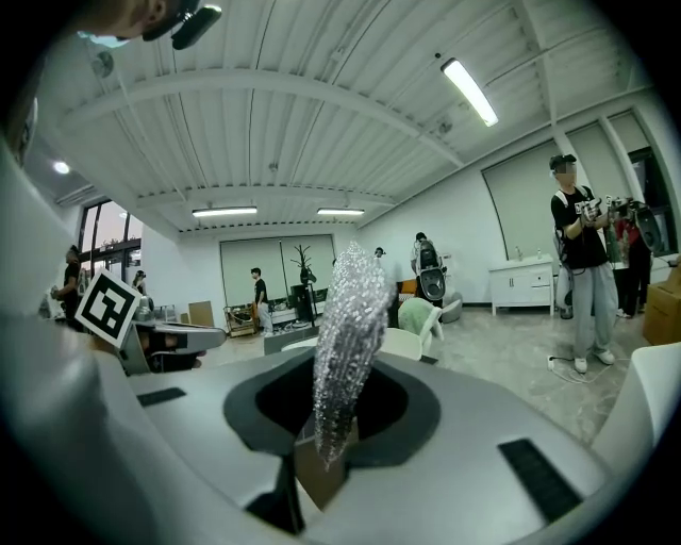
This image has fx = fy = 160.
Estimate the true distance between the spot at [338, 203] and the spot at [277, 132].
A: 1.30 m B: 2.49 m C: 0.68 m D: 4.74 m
B
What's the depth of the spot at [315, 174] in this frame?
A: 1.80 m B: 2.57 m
B
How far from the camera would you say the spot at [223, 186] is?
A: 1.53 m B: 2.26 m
B
